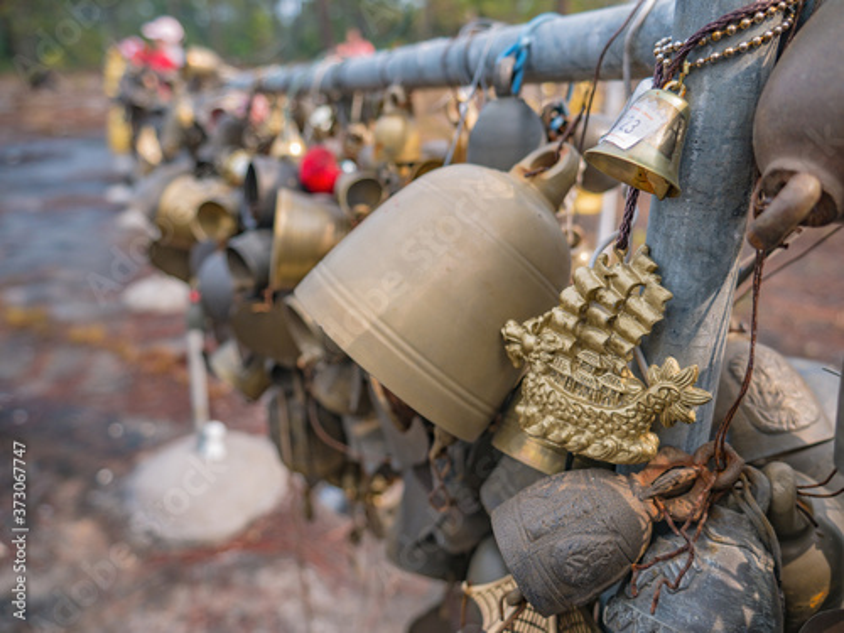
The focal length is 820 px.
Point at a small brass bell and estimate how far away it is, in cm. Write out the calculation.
Location: (647, 142)
Edges: (627, 183), (677, 83)
Size in pixels = √((677 − 627)² + (183 − 83)²) = 112 px
True size ≈ 4.2 cm
Distance from the camera = focal length × true size ÷ size in pixels = 820 × 4.2 ÷ 112 = 30.8 cm
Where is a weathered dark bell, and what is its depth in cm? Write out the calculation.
Location: (571, 537)
Edges: (510, 569), (640, 500)
Size in pixels = √((640 − 510)² + (569 − 500)²) = 147 px
True size ≈ 6.0 cm
Distance from the camera = focal length × true size ÷ size in pixels = 820 × 6.0 ÷ 147 = 33.5 cm
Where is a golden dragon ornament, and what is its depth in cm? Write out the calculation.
Location: (598, 365)
Edges: (598, 458), (603, 255)
Size in pixels = √((603 − 598)² + (458 − 255)²) = 203 px
True size ≈ 8.2 cm
Distance from the camera = focal length × true size ÷ size in pixels = 820 × 8.2 ÷ 203 = 33.1 cm
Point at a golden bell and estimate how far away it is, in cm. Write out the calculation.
Location: (448, 282)
Edges: (373, 373), (556, 147)
Size in pixels = √((556 − 373)² + (373 − 147)²) = 291 px
True size ≈ 13.1 cm
Distance from the camera = focal length × true size ÷ size in pixels = 820 × 13.1 ÷ 291 = 36.9 cm
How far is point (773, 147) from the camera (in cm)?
28.0
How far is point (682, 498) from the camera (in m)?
0.334
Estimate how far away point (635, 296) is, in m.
0.329
